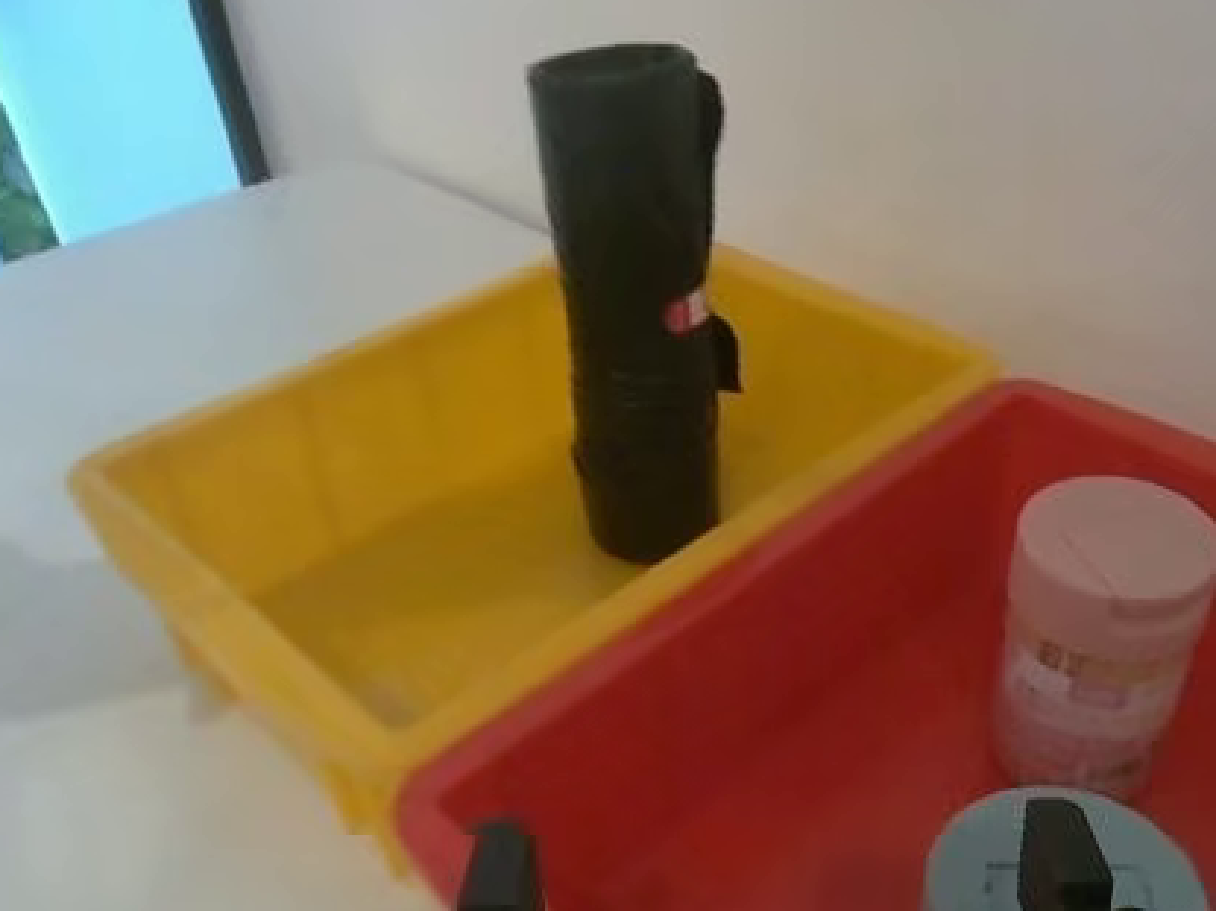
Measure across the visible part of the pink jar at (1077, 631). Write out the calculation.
Real size: about 4.3 cm
Edges: (1009, 623), (1193, 645)
Apparent size = sqrt((1193 - 1009)^2 + (645 - 623)^2) = 185 px
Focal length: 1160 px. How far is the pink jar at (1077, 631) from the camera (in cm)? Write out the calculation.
Distance = focal length * real size / apparent size = 1160 * 4.3 / 185 = 27.0 cm
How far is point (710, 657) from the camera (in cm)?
29.2
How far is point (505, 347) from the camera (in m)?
0.417
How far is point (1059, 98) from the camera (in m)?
0.382
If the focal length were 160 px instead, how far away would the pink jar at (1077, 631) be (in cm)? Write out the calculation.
Distance = focal length * real size / apparent size = 160 * 4.3 / 185 = 3.7 cm
